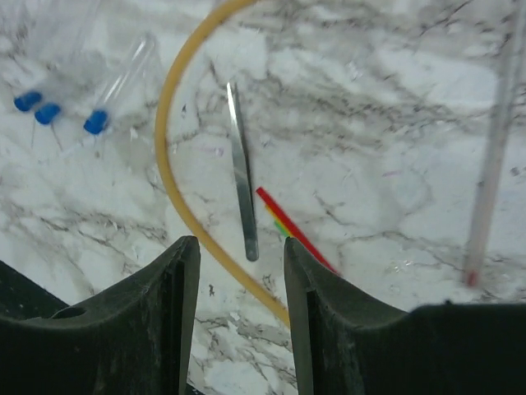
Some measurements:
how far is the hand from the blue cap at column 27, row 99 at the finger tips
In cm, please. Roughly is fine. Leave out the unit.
23
